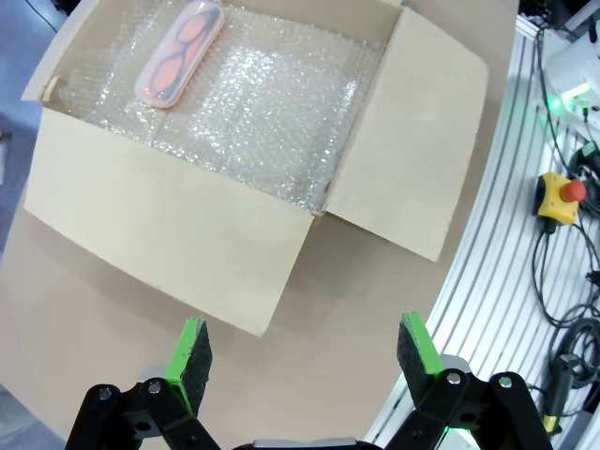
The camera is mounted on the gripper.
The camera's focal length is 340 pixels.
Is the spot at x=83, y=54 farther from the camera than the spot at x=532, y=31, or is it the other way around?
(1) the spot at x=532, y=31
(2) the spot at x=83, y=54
1
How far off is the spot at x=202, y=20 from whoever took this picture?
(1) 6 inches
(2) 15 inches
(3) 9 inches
2
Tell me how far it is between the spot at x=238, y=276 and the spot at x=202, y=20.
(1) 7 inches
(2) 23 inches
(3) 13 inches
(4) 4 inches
3
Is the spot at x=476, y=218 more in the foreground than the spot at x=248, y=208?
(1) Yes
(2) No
2
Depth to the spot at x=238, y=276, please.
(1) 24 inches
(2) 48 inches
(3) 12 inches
3
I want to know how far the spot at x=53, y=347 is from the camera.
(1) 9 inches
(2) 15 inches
2
